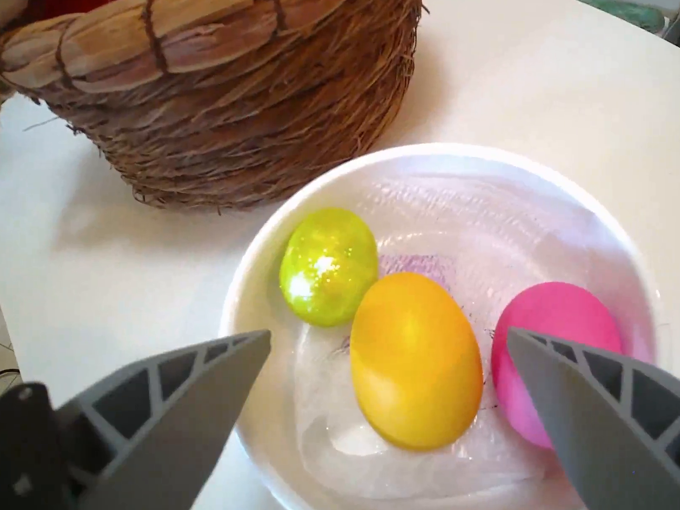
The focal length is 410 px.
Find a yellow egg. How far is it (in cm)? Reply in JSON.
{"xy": [417, 369], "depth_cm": 11.2}
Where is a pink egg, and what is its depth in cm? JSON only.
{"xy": [555, 308], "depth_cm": 12.3}
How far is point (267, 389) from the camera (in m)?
0.13
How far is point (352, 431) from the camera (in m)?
0.14
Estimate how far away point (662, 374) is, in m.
0.07
